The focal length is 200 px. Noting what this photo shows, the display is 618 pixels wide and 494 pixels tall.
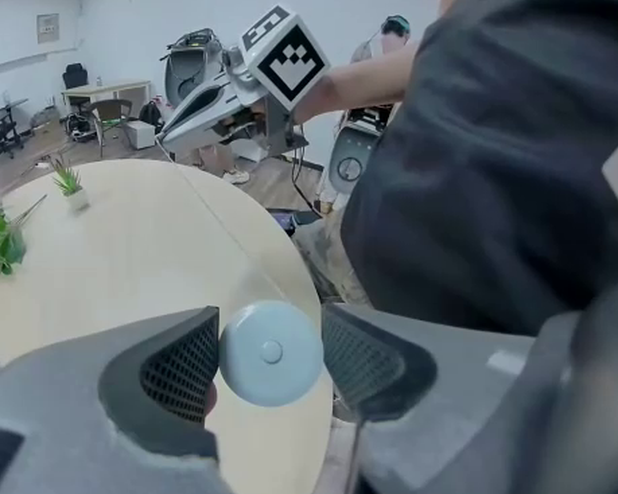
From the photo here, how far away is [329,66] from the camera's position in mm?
151

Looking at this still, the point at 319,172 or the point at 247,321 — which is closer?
the point at 247,321

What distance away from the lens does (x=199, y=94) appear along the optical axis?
172 mm

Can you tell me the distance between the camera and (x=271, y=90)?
14.5cm

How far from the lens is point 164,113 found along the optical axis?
1.87 metres

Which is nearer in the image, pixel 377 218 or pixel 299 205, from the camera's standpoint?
pixel 377 218

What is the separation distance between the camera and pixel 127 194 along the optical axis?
377 mm

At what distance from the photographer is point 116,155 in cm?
157.1

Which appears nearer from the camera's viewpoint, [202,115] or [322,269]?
[202,115]

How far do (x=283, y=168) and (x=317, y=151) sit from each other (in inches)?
19.22

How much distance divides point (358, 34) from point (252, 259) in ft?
7.69

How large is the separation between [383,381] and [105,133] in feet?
12.39

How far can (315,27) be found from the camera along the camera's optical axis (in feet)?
4.35

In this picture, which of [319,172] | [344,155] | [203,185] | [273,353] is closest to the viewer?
[273,353]

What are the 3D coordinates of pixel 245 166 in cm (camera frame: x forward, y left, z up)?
(212.6, 71.5, 92.3)

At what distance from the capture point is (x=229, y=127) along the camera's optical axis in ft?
0.58

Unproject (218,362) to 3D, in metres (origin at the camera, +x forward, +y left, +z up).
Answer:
(0.109, 0.050, -0.071)

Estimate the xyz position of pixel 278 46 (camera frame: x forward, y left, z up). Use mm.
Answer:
(113, 18, 159)

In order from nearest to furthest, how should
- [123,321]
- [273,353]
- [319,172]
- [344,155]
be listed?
[273,353], [123,321], [344,155], [319,172]

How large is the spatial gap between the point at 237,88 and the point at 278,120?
0.05 meters

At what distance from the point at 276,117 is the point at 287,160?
245.2 centimetres

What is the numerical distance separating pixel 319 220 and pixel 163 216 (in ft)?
1.13

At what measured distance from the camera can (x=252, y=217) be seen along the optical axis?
45.3cm
